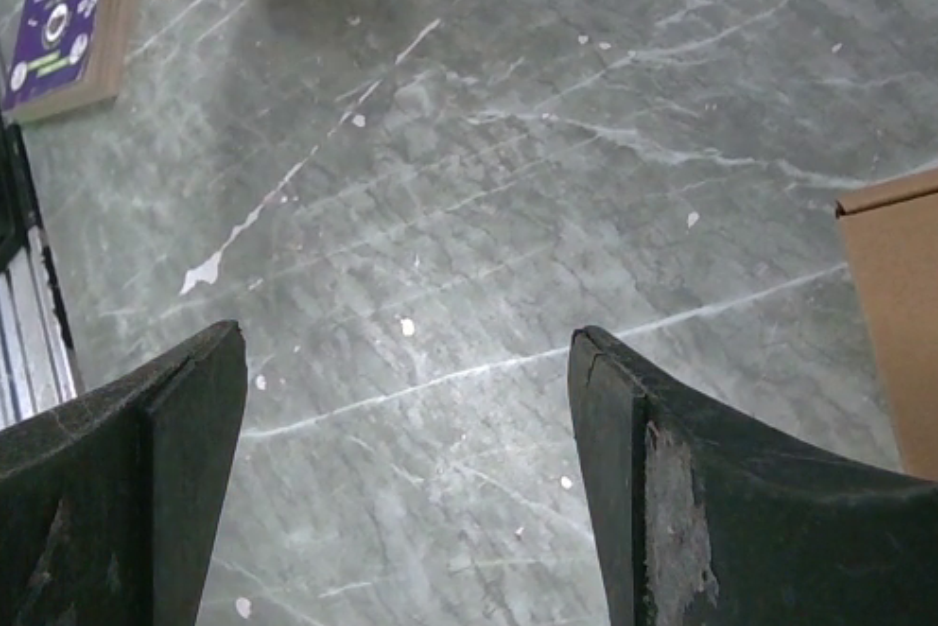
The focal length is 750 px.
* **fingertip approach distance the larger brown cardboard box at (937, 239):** 31 mm
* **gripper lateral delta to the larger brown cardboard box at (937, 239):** right by 122 mm
